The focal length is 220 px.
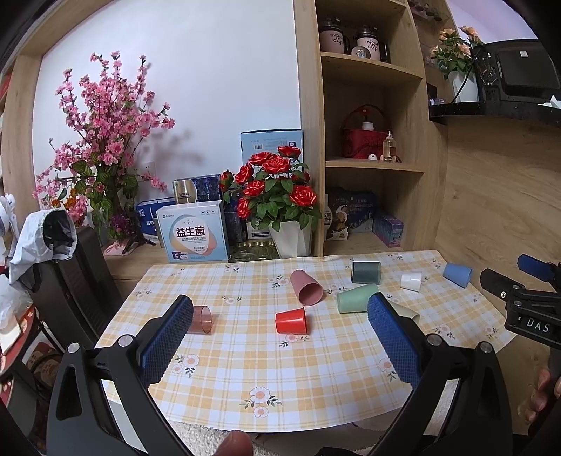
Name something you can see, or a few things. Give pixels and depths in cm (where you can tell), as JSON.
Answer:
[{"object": "pink cup", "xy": [305, 287]}, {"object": "pink blossom plant", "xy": [102, 147]}, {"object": "yellow checked tablecloth", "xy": [281, 365], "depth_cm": 38.9}, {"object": "black chair", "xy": [70, 281]}, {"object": "red cup", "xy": [291, 321], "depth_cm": 44.7}, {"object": "clear brown cup", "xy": [202, 319]}]

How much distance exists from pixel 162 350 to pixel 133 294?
2.300 feet

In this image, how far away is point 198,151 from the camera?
957 mm

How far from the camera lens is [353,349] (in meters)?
0.411

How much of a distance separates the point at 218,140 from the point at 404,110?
0.864m

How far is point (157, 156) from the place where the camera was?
94.8cm

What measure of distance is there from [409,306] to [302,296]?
12.50 inches

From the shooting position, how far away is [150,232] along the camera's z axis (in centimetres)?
100.6

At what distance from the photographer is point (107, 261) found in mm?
851

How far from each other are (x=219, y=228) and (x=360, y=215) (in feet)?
2.185

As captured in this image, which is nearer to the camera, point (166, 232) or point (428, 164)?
point (428, 164)

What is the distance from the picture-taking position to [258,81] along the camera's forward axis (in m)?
0.834

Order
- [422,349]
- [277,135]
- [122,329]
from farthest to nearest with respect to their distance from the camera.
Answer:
1. [277,135]
2. [122,329]
3. [422,349]

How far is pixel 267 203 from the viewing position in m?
0.633

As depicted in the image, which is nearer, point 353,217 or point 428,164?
point 428,164

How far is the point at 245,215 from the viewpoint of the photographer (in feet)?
2.282

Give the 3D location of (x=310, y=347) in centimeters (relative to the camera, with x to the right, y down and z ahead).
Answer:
(6.9, 25.5, 42.9)

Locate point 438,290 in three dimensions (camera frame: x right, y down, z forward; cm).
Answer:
(51.6, 18.8, 54.4)
